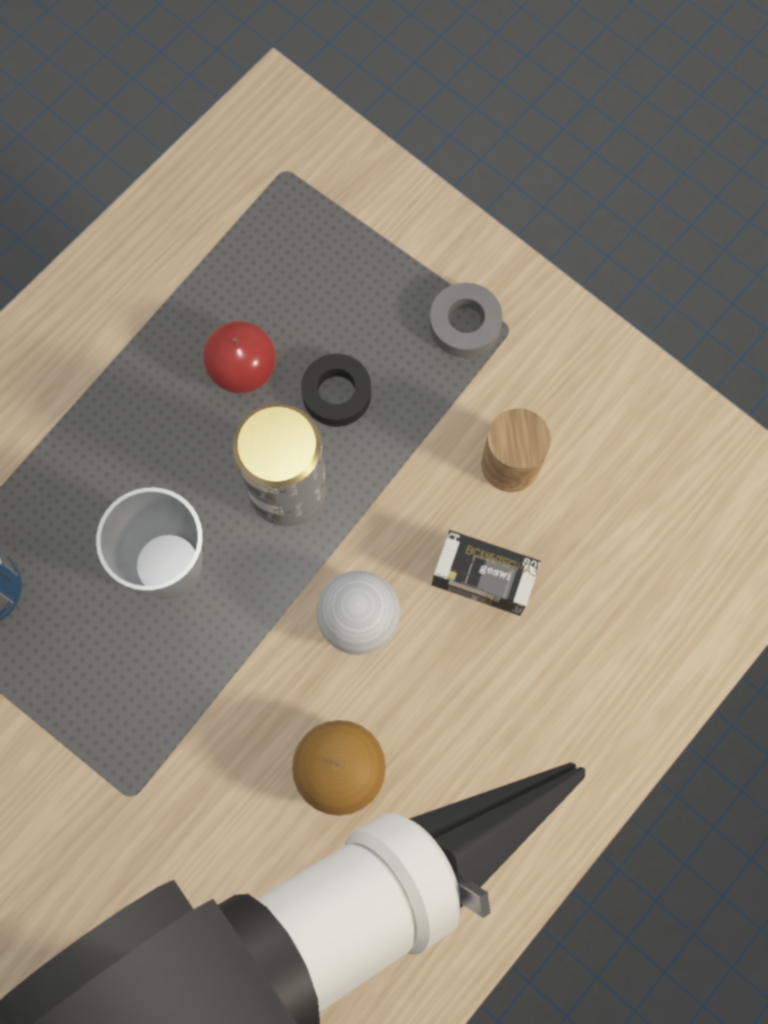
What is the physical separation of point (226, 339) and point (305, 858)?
0.42 m

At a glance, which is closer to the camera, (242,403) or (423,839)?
(423,839)

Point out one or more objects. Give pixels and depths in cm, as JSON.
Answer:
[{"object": "cup", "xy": [152, 542], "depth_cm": 105.7}, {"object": "can", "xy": [281, 464], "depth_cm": 95.2}]

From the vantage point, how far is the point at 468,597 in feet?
3.43

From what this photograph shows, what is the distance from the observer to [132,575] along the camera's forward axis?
3.368 feet

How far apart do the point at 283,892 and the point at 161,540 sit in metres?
0.48

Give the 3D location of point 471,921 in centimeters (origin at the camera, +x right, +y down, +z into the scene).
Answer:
(6.7, 31.4, 98.4)

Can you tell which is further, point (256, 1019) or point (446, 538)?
point (446, 538)

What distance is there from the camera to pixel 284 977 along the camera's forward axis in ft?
1.93

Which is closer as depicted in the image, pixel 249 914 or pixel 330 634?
pixel 249 914

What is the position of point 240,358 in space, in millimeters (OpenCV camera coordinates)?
(-117, -125, 1046)

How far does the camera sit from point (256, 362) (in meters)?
1.05

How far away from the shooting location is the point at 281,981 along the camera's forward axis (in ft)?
1.93

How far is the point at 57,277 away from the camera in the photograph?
1.12 m

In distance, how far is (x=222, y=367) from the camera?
1.05m

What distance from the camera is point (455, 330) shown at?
109.2 cm

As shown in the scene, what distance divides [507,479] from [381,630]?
16.5 cm

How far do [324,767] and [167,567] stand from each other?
0.22m
